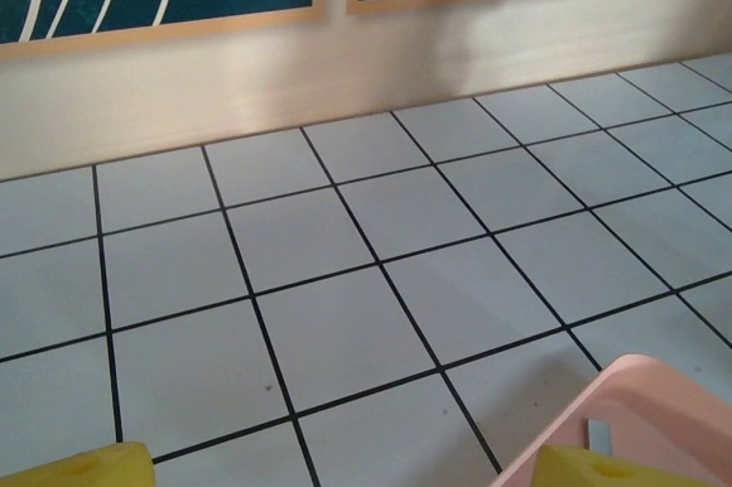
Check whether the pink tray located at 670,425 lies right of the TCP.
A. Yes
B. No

A. Yes

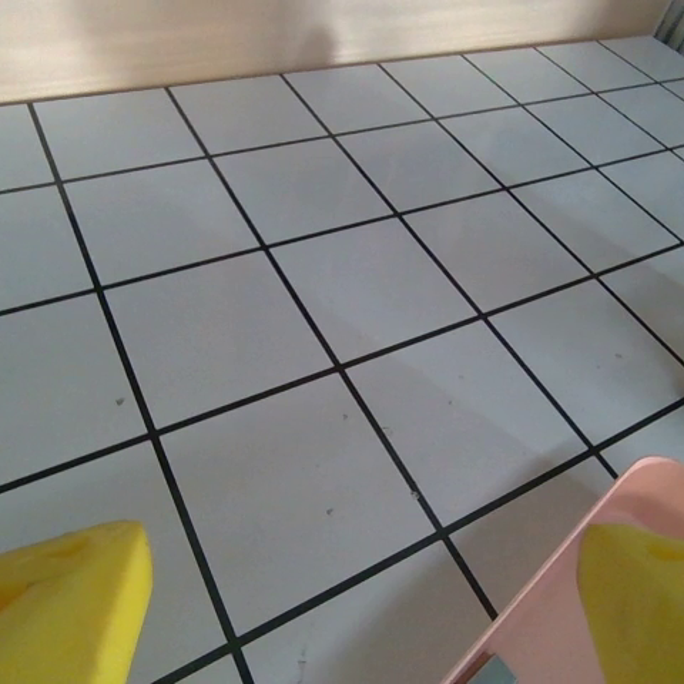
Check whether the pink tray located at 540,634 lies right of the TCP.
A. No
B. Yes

B. Yes

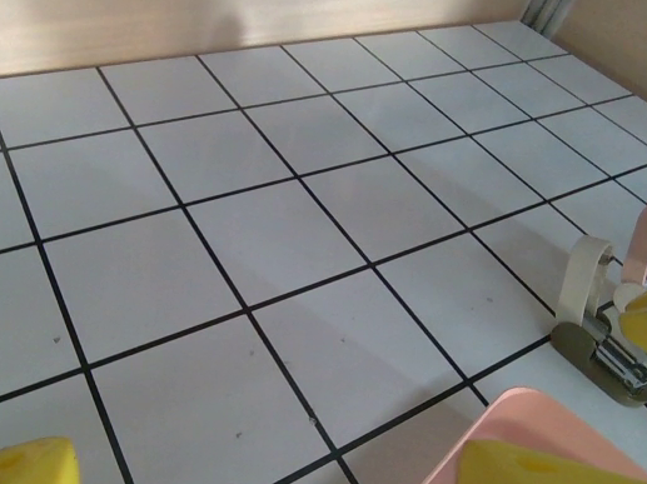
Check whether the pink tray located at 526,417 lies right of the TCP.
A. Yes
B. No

A. Yes

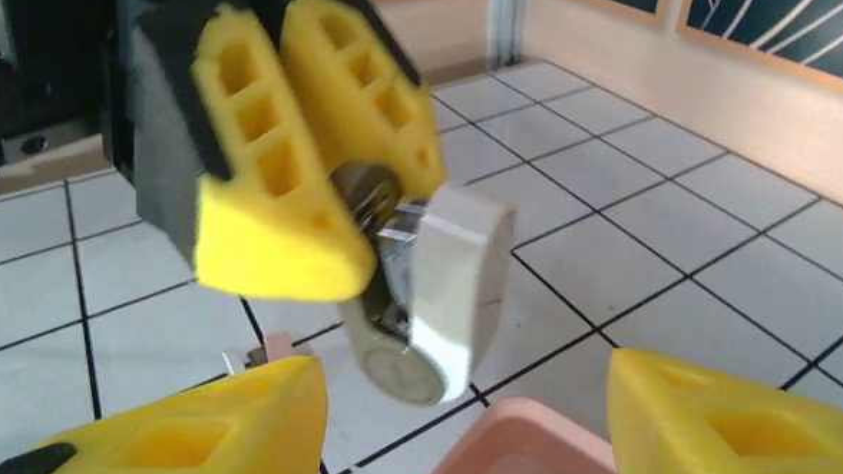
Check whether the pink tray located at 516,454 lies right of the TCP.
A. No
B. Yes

B. Yes

